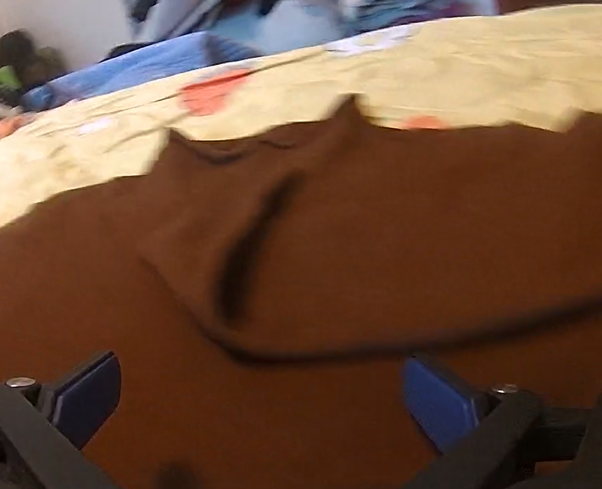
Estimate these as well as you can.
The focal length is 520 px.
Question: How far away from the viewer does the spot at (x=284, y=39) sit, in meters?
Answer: Roughly 1.801 m.

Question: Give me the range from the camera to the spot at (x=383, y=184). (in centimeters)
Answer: Roughly 30.3 cm.

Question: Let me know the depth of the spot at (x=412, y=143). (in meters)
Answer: Roughly 0.338 m.

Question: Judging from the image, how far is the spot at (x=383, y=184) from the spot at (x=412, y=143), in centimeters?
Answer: Roughly 5.3 cm.

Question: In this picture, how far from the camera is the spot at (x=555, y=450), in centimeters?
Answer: Roughly 8.1 cm.

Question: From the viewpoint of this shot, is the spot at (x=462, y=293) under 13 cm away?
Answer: Nope.

